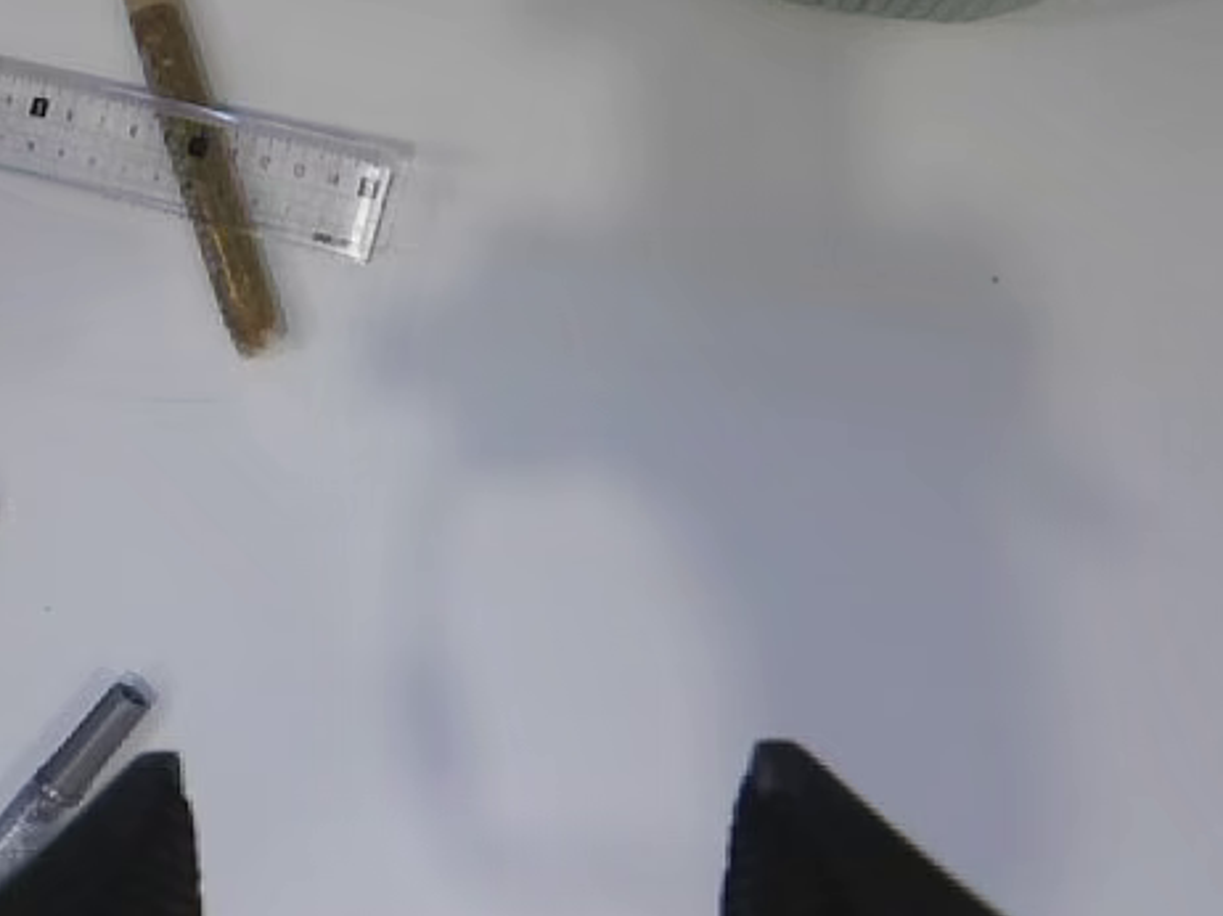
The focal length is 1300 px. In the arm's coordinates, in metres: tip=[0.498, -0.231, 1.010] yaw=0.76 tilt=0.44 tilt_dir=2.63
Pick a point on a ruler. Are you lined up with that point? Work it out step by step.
Ruler: at (80, 131)
Spot straight below the gripper: (556, 601)
Gap right in the image ≈ -0.131 m
Gap up in the image ≈ 0.130 m
Image right, in the arm's axes = (cos(yaw), sin(yaw)) = (cos(0.76), sin(0.76)) = (0.725, 0.689)
Image up, in the arm's axes = (-sin(yaw), cos(yaw)) = (-0.689, 0.725)
Move = gap right · image right + gap up · image up = -0.131 · (0.725, 0.689) + 0.130 · (-0.689, 0.725) = (-0.185, 0.004) m
New position = tip + move = (0.498, -0.231) + (-0.185, 0.004) = (0.313, -0.227) m
Distance to move = √((-0.185)² + 0.004²) = 0.185 m
Lined up (within 0.02 m)? 0.185 ≥ 0.02, so no
